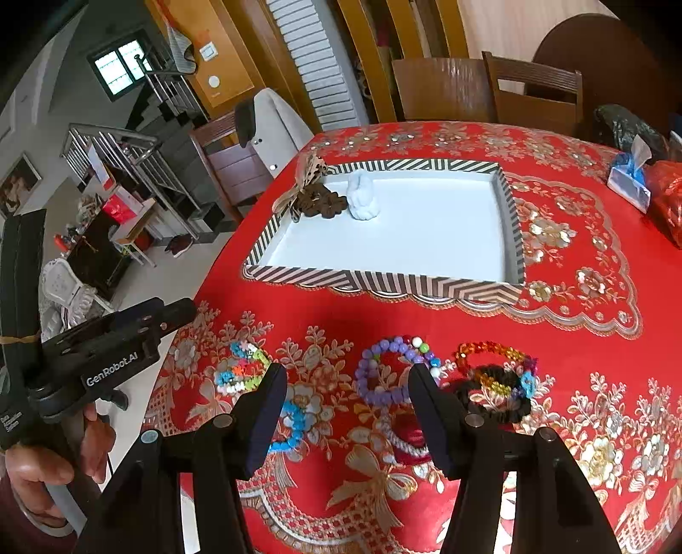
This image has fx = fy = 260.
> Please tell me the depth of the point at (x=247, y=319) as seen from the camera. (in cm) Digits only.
32.5
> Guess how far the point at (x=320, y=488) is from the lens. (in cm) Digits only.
19.4
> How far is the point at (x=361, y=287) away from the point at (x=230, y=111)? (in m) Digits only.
0.966
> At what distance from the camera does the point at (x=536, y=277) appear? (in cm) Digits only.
23.8
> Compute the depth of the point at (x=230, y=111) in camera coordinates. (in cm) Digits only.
74.2
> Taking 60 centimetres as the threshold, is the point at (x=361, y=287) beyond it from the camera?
No.
